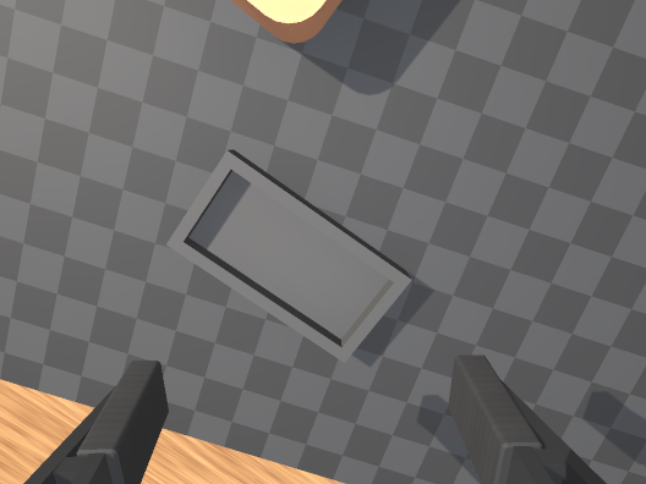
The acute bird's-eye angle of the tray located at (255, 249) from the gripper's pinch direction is 36 deg.
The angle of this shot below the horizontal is 76 deg.
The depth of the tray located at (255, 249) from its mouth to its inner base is 0.008 meters.
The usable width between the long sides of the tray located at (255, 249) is 0.037 meters.
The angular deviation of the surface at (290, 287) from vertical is 90 deg.
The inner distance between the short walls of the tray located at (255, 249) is 0.083 meters.
